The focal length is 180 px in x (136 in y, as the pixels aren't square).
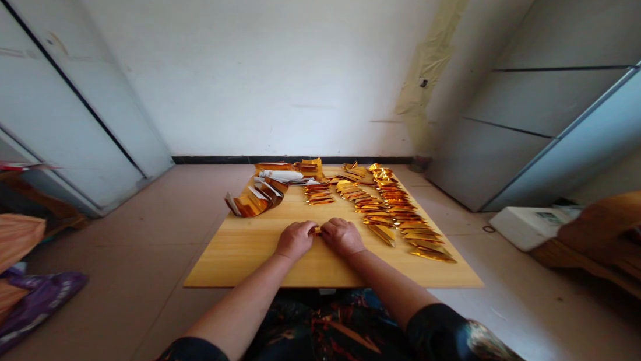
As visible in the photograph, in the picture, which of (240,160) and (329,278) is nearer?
(329,278)

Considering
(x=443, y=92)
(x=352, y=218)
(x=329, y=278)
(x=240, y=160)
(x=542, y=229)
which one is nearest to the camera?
(x=329, y=278)

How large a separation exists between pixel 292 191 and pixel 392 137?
4.958ft

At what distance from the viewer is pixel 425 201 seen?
146.6 cm

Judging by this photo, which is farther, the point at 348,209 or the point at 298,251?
the point at 348,209

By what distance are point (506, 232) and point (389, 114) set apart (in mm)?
1355

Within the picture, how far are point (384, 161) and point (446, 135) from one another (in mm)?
609

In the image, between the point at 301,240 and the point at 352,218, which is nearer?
the point at 301,240

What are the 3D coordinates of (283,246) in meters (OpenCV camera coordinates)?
(-0.078, 0.184, 0.391)

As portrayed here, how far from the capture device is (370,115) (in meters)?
1.607

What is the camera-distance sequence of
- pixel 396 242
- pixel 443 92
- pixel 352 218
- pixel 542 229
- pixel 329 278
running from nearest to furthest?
pixel 329 278 → pixel 396 242 → pixel 352 218 → pixel 542 229 → pixel 443 92

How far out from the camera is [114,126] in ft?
3.955

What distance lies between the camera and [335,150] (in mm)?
1806

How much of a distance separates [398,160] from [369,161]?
30.1cm

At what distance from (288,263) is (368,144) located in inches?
65.67

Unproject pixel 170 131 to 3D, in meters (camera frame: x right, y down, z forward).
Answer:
(-1.320, -0.577, 1.564)

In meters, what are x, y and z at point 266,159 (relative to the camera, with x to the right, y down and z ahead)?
(-0.535, -0.272, 1.787)

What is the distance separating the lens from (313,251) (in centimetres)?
44.7

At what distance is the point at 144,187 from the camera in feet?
4.957

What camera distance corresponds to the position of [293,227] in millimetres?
426

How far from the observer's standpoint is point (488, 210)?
53.03 inches

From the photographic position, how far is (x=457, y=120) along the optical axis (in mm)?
1339

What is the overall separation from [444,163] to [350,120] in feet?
3.085
